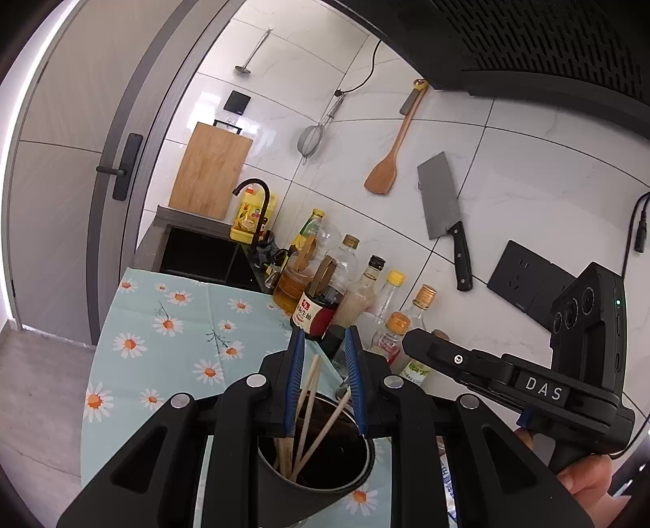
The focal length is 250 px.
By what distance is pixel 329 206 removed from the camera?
2.571 feet

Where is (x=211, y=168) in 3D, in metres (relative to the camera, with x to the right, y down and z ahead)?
(-0.456, -0.409, 0.864)

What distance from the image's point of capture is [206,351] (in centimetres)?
39.3

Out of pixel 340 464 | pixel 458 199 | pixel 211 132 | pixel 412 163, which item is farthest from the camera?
pixel 211 132

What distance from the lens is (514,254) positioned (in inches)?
12.52

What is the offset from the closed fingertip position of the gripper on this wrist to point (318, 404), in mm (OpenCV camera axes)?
(-7, 88, 77)

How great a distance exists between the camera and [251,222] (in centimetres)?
99.5

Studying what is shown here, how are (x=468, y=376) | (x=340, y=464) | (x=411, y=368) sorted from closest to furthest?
(x=468, y=376), (x=340, y=464), (x=411, y=368)

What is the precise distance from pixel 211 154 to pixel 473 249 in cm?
94.3

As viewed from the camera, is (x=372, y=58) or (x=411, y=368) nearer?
(x=411, y=368)

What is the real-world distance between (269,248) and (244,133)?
1.613 feet

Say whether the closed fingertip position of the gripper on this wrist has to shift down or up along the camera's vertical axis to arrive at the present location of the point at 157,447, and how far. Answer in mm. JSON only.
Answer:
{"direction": "down", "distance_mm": 18}

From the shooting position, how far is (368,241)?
24.08 inches

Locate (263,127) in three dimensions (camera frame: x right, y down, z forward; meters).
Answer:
(-0.262, -0.597, 0.893)

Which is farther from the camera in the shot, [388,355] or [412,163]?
[412,163]

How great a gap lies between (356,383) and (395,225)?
0.506m

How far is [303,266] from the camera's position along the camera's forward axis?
0.643 metres

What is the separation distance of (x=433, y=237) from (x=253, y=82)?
3.005 ft

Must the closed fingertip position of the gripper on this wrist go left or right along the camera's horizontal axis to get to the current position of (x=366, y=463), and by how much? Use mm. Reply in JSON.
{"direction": "right", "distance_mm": 31}

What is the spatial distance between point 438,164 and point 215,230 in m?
0.873

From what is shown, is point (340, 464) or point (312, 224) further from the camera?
point (312, 224)

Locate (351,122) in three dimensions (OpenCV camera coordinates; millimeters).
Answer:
(88, -528, 777)

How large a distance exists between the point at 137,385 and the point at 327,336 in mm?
402

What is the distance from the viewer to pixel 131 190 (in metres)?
0.754

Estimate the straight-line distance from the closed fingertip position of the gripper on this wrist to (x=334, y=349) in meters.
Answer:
0.425

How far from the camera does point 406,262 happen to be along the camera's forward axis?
507mm

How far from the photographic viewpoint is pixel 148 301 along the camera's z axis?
1.384ft
